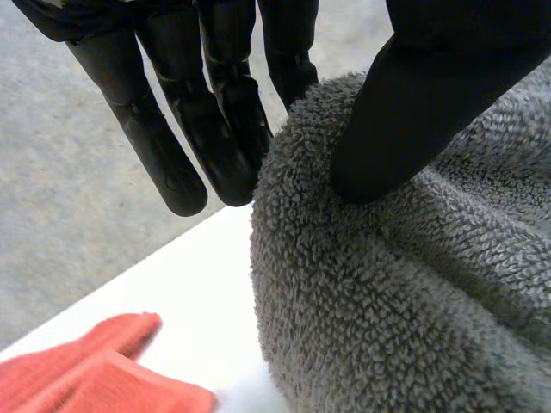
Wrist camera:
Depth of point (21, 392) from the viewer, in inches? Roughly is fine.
Looking through the camera, point (21, 392) is about 12 inches away.

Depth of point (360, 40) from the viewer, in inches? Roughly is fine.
Looking through the camera, point (360, 40) is about 27 inches away.

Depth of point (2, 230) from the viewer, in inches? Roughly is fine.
Looking through the camera, point (2, 230) is about 19 inches away.

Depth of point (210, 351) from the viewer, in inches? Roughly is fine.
Looking through the camera, point (210, 351) is about 12 inches away.

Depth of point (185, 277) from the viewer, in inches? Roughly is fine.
Looking through the camera, point (185, 277) is about 17 inches away.

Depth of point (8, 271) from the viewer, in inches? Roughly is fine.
Looking through the camera, point (8, 271) is about 20 inches away.

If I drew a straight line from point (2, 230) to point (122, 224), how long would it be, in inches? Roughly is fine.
The straight-line distance between point (2, 230) and point (122, 224) is 6 inches.

